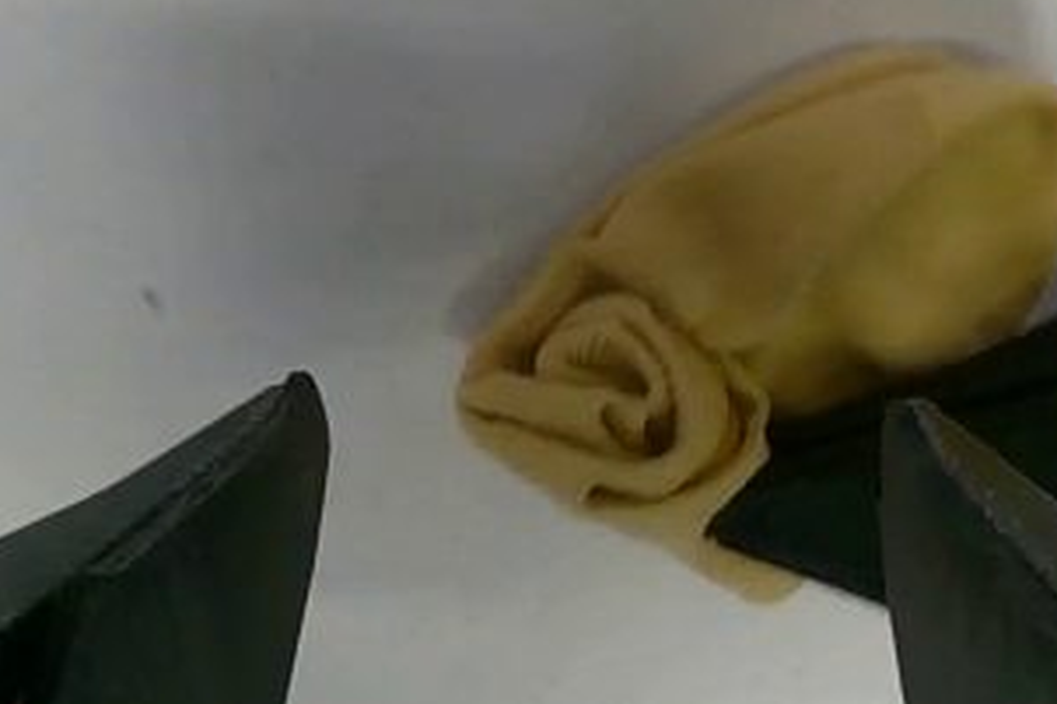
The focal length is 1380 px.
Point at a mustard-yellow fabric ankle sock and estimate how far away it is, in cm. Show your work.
Position in the image: (859, 225)
Endpoints: (590, 513), (976, 69)
Apparent size = sqrt((976 - 590)^2 + (513 - 69)^2) = 588 px
Actual size: about 8.3 cm
Distance = focal length * actual size / apparent size = 1380 * 8.3 / 588 = 19.5 cm
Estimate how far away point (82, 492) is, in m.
0.188
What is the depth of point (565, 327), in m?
0.190
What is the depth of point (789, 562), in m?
0.210
